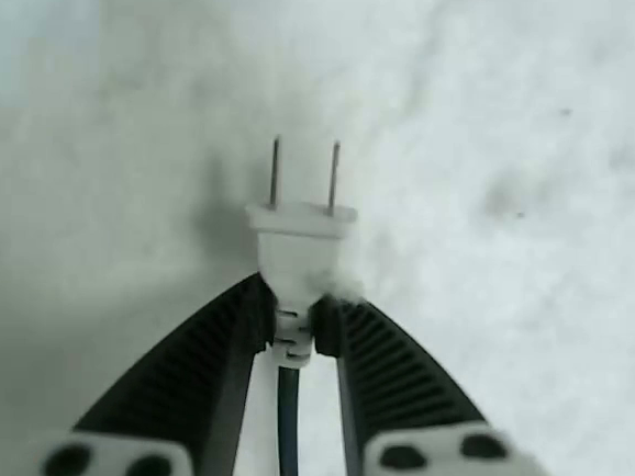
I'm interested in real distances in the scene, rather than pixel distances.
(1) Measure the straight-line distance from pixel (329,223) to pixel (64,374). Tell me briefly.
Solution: 9.0 cm or so.
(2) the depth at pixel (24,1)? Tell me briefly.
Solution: 12.7 cm from the camera.
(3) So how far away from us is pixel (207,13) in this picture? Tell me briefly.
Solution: 12.6 cm.
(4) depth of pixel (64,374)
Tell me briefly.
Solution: Around 14.2 cm.
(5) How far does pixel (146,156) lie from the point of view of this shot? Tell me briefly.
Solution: Maybe 13.3 cm.
